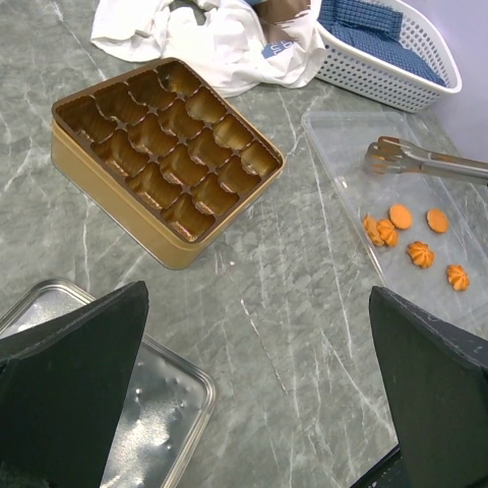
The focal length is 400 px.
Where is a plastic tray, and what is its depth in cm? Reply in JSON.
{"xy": [341, 136], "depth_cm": 63.4}
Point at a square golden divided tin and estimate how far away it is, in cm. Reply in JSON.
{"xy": [148, 141], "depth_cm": 41.7}
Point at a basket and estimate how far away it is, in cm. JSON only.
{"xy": [350, 68], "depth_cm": 64.0}
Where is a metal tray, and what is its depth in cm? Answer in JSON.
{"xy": [169, 404], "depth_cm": 34.6}
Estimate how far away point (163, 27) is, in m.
0.51
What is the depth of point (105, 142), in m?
0.38
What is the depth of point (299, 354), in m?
0.43
